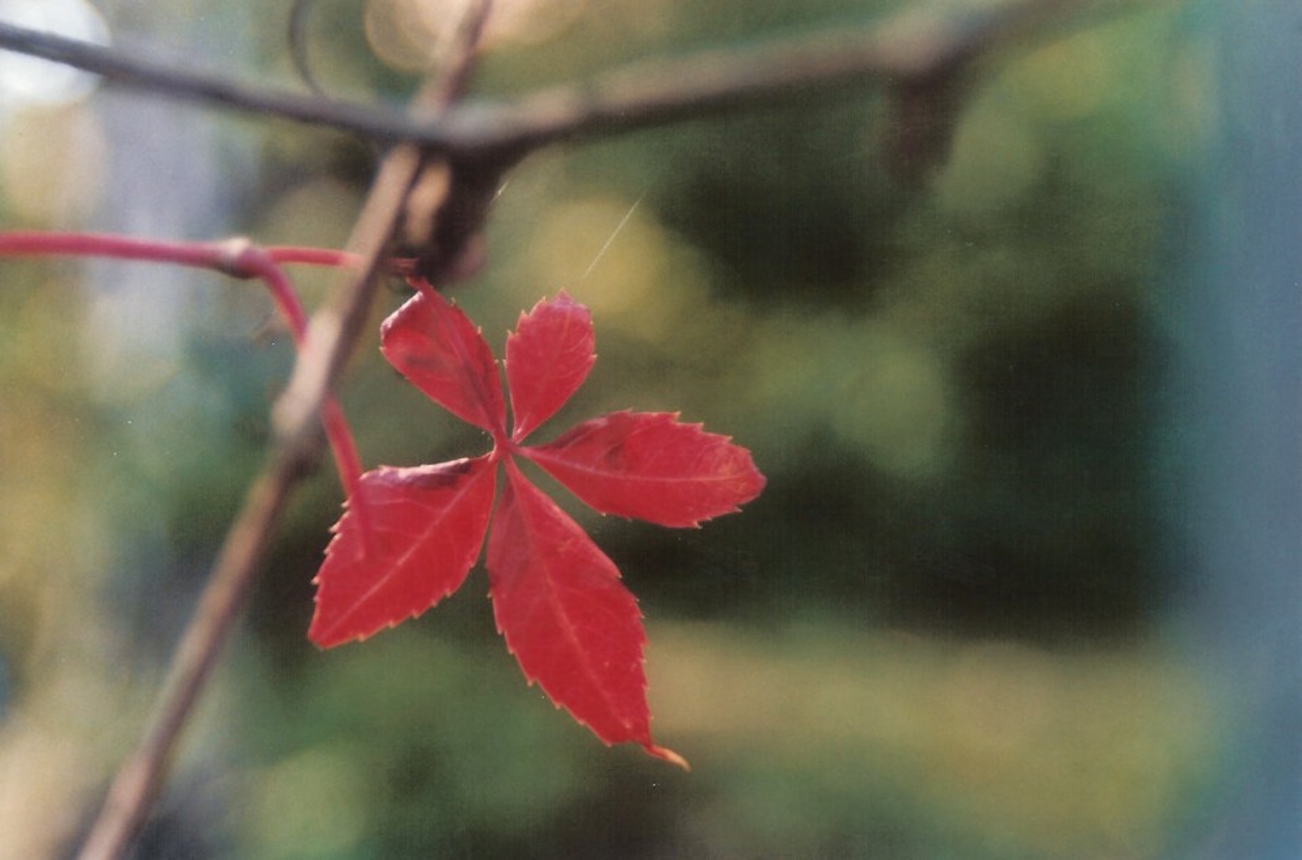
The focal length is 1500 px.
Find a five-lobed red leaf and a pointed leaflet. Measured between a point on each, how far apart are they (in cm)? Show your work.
Five-lobed red leaf: pixel (529, 529), depth: about 21.4 cm
Pointed leaflet: pixel (570, 616), depth: about 21.5 cm
Difference in the image plane: about 1.4 cm
Depth difference = 21.5 - 21.4 = 0.1 cm
Distance = sqrt(difference in the image plane^2 + depth difference^2) = sqrt(1.4^2 + 0.1^2) = 1.4 cm
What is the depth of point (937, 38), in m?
0.173
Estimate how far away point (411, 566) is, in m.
0.210
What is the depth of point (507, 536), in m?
0.213
